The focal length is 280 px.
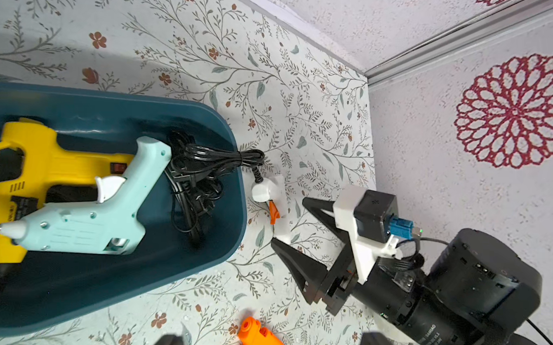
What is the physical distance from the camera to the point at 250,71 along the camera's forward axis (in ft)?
1.44

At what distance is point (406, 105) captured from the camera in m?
0.73

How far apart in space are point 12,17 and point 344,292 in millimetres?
382

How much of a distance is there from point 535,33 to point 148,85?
28.09 inches

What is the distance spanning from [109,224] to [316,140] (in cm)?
37.4

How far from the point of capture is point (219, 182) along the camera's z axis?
317 millimetres

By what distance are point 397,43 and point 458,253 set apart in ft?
1.81

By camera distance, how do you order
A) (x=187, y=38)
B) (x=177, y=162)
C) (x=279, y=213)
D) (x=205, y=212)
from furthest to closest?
(x=279, y=213) → (x=187, y=38) → (x=205, y=212) → (x=177, y=162)

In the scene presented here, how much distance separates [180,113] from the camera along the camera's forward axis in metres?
0.29

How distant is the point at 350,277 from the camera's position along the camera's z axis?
0.26m

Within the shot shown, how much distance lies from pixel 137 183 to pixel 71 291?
10.1 cm

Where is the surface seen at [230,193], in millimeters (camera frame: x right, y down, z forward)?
(-55, 25, 328)

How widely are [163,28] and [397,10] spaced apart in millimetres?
448

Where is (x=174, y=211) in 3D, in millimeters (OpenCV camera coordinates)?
(-119, 44, 320)

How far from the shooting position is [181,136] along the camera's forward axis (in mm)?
313

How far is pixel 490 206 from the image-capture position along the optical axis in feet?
1.90

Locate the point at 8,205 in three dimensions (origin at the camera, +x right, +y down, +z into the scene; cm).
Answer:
(-20.0, 2.4, 20.7)

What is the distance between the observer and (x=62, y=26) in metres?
0.28

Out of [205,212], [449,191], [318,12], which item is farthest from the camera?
[449,191]

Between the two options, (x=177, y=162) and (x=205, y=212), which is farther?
(x=205, y=212)

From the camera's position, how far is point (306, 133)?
0.51 meters

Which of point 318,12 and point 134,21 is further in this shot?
point 318,12

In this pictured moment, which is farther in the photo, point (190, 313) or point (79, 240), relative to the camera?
point (190, 313)
